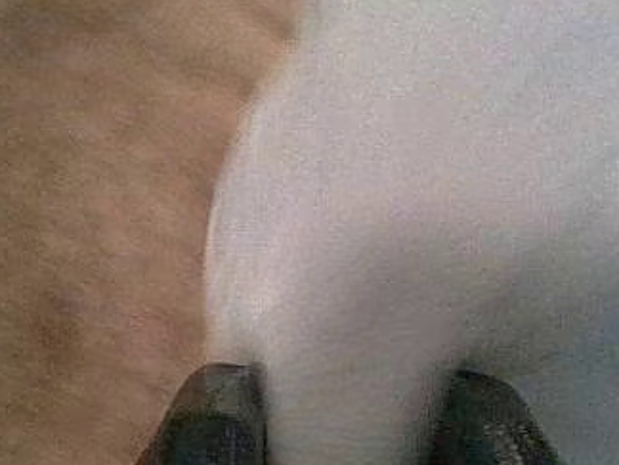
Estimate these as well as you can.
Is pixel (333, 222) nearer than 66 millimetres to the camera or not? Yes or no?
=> no
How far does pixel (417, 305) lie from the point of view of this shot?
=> 83 millimetres
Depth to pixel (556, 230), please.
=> 91 millimetres
